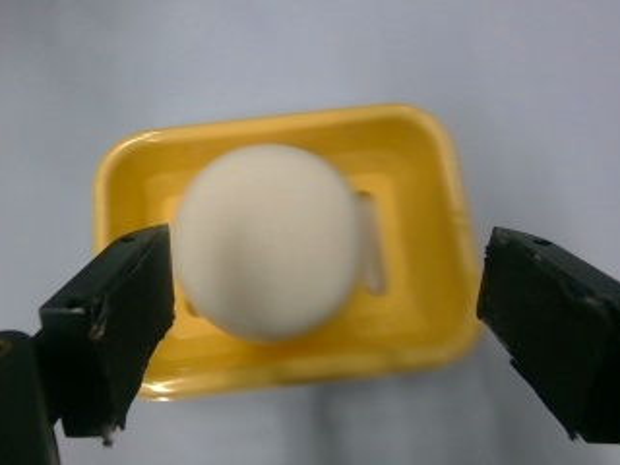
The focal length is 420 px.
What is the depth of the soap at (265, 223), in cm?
13.4
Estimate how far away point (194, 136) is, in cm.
15.1
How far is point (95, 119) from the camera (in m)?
0.19
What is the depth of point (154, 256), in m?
0.08
